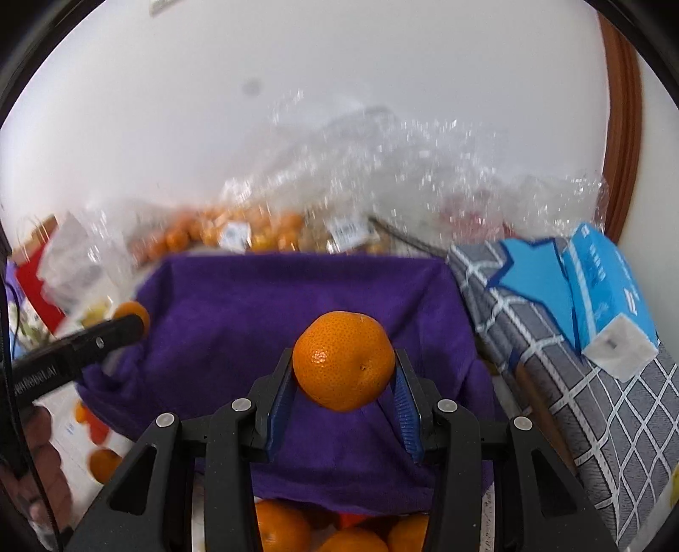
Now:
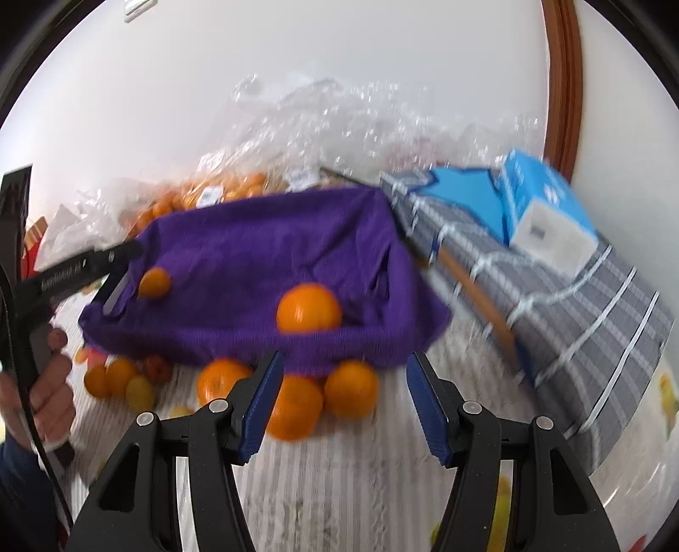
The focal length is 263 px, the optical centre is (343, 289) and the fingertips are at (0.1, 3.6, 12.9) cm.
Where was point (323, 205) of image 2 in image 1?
[377, 276]
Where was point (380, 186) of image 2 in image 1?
[444, 258]
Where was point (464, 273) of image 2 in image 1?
[541, 401]
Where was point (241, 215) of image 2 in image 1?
[273, 272]
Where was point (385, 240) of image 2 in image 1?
[463, 357]
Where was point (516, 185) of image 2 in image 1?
[593, 278]
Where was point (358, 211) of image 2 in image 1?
[422, 293]
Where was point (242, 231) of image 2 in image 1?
[274, 294]
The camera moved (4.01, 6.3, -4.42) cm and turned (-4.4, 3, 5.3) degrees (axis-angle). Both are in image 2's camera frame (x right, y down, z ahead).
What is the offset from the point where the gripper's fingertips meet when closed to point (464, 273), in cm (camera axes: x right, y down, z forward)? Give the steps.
Match in image 1: (541, 401)
Lens distortion: too large to triangulate
Depth by eye ≈ 17.8 cm
Right of the camera ≈ 8.8 cm
Down from the camera ≈ -1.2 cm
Offset = (right, down, depth) - fingertips = (8.8, -1.2, 17.8) - (0.1, 3.6, 12.9) = (8.7, -4.8, 4.9) cm
Between the fingers? no
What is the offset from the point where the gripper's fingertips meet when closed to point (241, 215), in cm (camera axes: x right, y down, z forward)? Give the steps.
Match in image 1: (273, 272)
Lens distortion: too large to triangulate
Depth by eye ≈ 30.4 cm
Right of the camera ≈ -12.9 cm
Down from the camera ≈ -9.3 cm
Offset = (right, down, depth) - fingertips = (-12.9, -9.3, 30.4) - (0.1, 3.6, 12.9) = (-13.0, -12.9, 17.5) cm
Between the fingers? no
